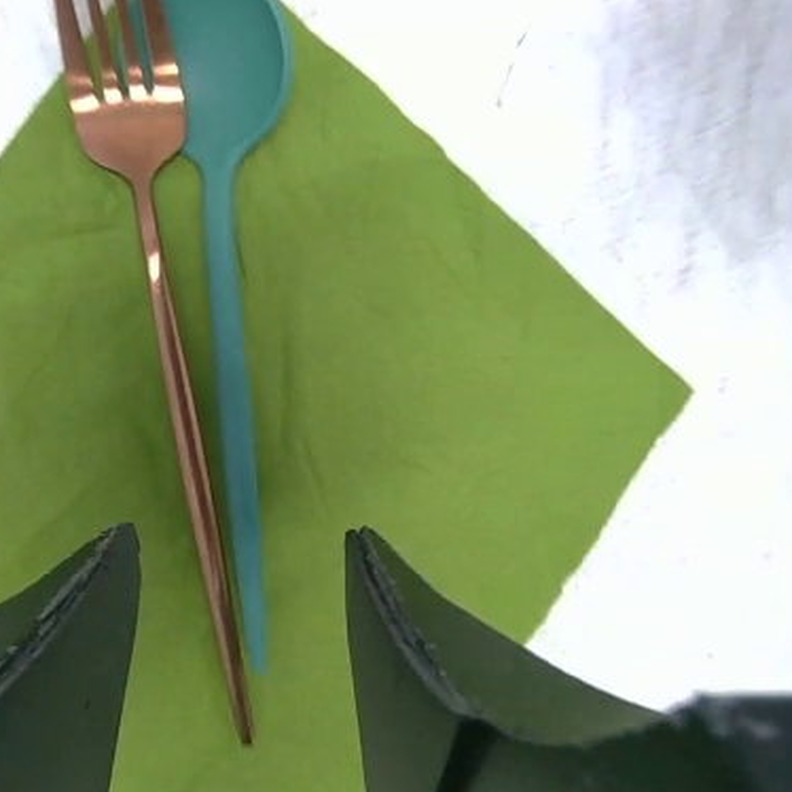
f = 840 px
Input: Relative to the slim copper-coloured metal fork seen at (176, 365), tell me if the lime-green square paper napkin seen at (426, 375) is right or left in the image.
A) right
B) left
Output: A
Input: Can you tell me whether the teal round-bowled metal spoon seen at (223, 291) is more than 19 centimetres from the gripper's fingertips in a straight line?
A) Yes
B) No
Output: B
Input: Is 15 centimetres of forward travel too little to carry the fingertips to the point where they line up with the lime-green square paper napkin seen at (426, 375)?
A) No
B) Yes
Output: A
